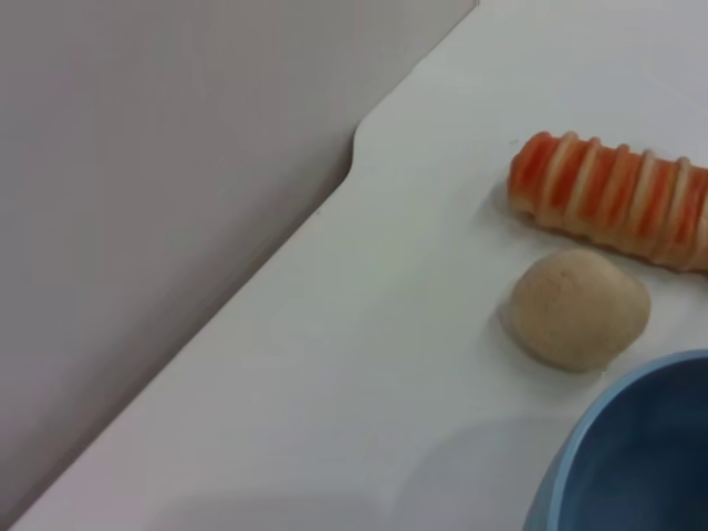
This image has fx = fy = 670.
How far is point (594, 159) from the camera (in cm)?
37.4
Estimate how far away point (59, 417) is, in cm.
34.6
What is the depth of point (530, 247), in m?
0.391
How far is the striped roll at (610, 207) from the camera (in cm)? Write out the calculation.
Physical size ≈ 5.8 cm
Edges: (602, 246), (625, 145)
Size in pixels = √((625 - 602)² + (246 - 145)²) = 104 px
Distance from the camera = focal length × physical size / size in pixels = 670 × 5.8 / 104 = 37.4 cm
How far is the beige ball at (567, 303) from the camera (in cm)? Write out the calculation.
Physical size ≈ 5.8 cm
Edges: (527, 269), (622, 350)
Size in pixels = √((622 - 527)² + (350 - 269)²) = 125 px
Distance from the camera = focal length × physical size / size in pixels = 670 × 5.8 / 125 = 31.1 cm
